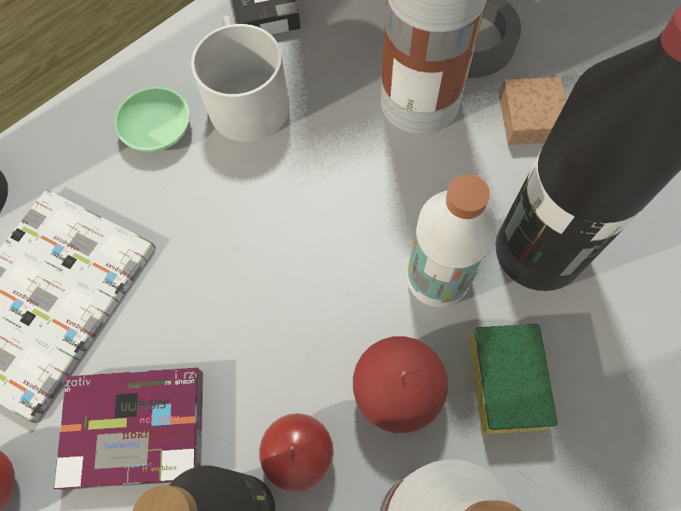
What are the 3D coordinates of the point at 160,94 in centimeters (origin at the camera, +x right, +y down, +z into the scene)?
(-20.0, -17.9, 67.4)

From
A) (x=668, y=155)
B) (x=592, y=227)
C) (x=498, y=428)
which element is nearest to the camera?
(x=668, y=155)

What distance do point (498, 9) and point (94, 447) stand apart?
61.9 cm

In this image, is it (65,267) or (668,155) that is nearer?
(668,155)

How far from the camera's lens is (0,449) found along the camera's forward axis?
549 millimetres

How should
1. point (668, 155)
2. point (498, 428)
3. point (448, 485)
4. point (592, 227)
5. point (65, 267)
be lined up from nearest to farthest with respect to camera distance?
point (448, 485) < point (668, 155) < point (592, 227) < point (498, 428) < point (65, 267)

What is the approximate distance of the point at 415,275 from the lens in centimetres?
55.2

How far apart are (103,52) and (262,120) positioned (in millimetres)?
531

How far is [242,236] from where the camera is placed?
0.62m

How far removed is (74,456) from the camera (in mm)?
522

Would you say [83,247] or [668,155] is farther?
[83,247]

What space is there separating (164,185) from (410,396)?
1.139ft

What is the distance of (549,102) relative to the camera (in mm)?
641

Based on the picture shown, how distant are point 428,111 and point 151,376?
1.228 ft

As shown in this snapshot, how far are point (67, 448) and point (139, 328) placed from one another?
0.401ft

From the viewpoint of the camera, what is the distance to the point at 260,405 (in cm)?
55.7

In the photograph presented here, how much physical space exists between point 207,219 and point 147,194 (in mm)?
72

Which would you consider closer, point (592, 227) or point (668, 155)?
point (668, 155)

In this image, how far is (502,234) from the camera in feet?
1.91

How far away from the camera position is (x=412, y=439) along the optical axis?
1.781 feet

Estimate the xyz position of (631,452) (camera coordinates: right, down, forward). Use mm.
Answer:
(255, 173, 534)

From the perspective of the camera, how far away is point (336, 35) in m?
0.72

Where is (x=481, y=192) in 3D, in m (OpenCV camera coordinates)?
(0.101, -0.046, 0.437)
